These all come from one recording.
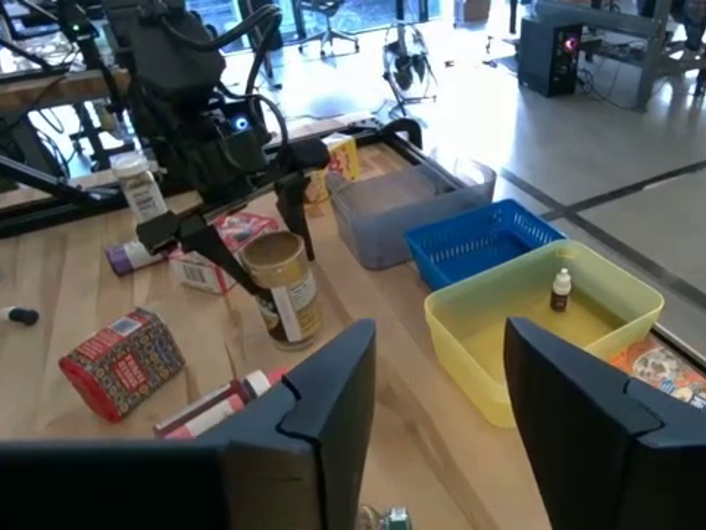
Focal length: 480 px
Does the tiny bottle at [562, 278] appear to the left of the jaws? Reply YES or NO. NO.
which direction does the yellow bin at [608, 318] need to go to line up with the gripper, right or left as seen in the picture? Left.
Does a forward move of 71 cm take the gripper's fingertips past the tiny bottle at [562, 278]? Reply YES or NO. YES.
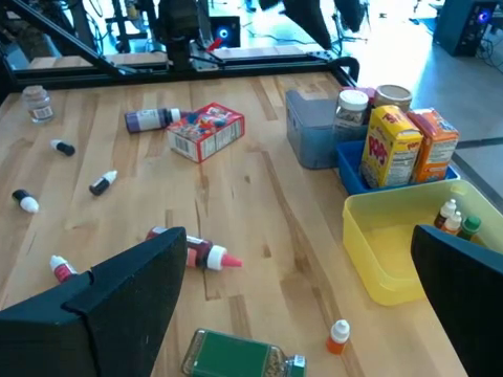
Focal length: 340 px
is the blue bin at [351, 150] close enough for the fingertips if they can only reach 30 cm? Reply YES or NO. NO.
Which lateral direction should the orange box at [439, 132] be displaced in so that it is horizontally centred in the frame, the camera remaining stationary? Left.
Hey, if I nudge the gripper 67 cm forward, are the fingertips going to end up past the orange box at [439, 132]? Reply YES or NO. YES.
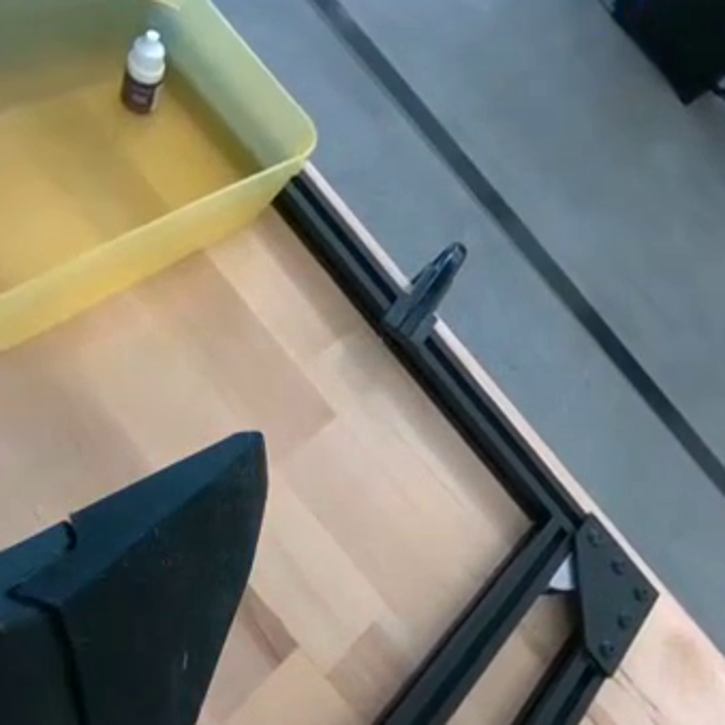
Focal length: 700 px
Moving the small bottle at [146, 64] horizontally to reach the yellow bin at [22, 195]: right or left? Left.
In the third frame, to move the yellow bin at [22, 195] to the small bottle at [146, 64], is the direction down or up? Up.
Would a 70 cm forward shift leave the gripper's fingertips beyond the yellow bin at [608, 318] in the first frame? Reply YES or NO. YES.
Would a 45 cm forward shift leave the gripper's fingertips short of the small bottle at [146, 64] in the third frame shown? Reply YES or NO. NO.
